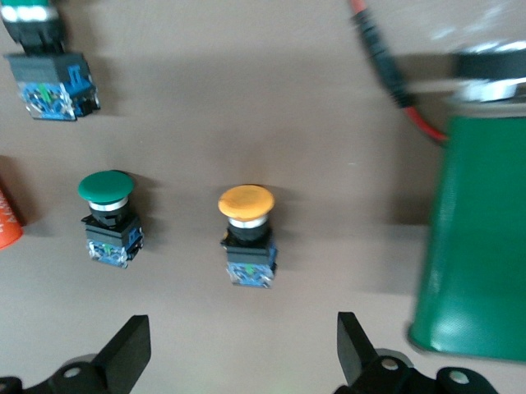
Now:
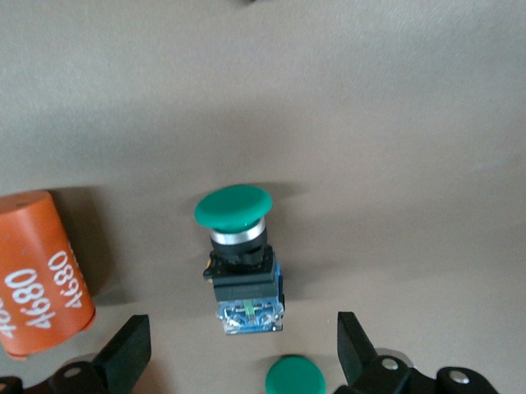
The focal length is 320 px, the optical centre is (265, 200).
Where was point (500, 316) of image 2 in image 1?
[283, 160]
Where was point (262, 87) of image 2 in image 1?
out of view
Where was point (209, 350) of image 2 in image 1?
[54, 155]
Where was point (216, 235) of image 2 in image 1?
[2, 13]
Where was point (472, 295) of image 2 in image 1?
[256, 133]
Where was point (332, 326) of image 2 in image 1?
[144, 146]
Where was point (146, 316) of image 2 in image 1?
on the gripper
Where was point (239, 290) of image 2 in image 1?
[32, 73]
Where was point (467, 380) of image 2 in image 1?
on the gripper
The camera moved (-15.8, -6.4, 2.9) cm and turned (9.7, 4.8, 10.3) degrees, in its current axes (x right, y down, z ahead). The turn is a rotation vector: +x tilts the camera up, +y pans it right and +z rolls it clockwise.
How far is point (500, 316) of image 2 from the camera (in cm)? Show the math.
In image 1: (283, 160)
Lens distortion: small
Without the rotation = (283, 160) rotated by (-9.7, -4.8, -10.3) degrees = (254, 214)
Parallax in x = 254 - 500 = -246 px
Pixels from centre = 254 - 265 = -11 px
Depth = (focal length * move right - pixels from centre * move ahead) / parallax = (320 * (-15.8) - (-11) * 2.9) / (-246) = (-5056 - (-31.9)) / (-246) = -5024.1 / (-246) = 20.4 cm
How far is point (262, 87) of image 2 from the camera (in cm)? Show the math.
In image 1: out of view, so can't triangulate
Depth ≈ 15.4 cm
